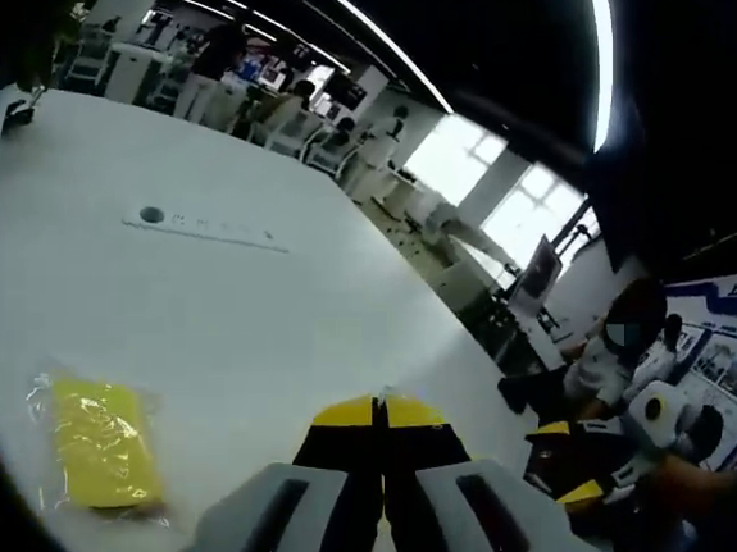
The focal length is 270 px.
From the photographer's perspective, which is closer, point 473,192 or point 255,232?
point 255,232

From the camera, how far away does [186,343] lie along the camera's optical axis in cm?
21.6

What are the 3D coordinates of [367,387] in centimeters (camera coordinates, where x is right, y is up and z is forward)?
(-0.3, -14.3, 32.9)

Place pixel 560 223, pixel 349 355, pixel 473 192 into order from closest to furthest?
pixel 349 355
pixel 560 223
pixel 473 192

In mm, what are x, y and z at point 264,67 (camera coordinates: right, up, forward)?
(-1234, 2392, 2273)

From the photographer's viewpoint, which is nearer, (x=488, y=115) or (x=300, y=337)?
(x=300, y=337)

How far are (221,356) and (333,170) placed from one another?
10.785ft

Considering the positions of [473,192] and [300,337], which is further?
[473,192]

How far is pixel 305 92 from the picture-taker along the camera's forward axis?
210.3 centimetres

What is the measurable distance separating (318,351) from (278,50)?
336.7cm

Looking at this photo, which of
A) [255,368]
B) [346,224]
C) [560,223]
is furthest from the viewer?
[560,223]

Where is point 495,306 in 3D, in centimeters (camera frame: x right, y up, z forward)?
(38.7, -9.6, 76.4)

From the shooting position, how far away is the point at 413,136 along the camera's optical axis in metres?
5.297

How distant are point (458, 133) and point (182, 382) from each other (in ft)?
19.279

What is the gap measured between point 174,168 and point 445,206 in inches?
187.18

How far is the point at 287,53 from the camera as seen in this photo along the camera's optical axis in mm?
2239

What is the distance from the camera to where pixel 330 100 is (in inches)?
118.72

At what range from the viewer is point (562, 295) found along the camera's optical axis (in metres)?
2.917

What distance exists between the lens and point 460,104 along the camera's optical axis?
4433mm

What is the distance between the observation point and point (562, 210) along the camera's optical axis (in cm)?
375.5

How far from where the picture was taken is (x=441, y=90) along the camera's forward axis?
4.270 metres

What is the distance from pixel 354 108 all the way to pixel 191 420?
387.4 centimetres

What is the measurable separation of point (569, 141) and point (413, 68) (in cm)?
288.0
